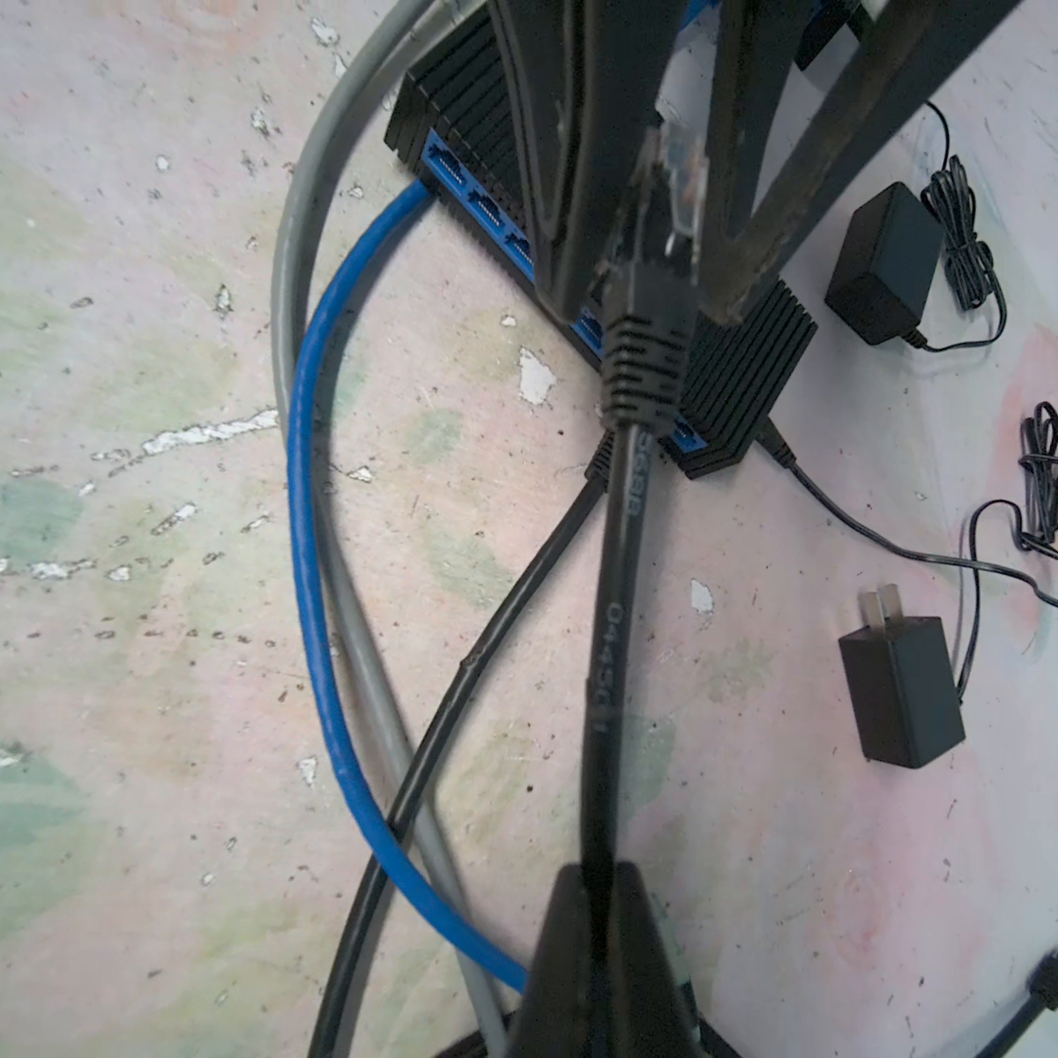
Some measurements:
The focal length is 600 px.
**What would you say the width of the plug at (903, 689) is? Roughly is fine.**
About 4 cm.

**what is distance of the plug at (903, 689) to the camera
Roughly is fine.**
23 cm from the camera.

